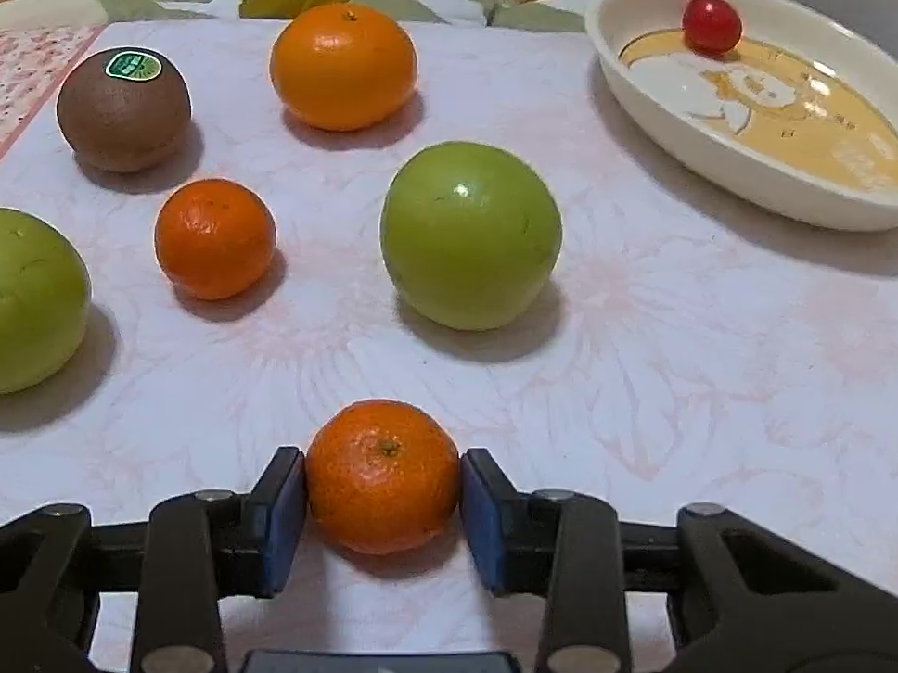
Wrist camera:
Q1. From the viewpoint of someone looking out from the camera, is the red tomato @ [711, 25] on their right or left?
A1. right

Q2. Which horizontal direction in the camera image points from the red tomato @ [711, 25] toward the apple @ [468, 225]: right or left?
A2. left

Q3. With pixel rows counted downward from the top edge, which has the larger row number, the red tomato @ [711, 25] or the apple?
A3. the apple

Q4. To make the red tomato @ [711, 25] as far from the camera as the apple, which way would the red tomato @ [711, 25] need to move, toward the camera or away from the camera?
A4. toward the camera

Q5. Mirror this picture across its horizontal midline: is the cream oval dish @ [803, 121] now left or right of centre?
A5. right

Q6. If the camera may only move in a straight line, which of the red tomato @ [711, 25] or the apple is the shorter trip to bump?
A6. the apple

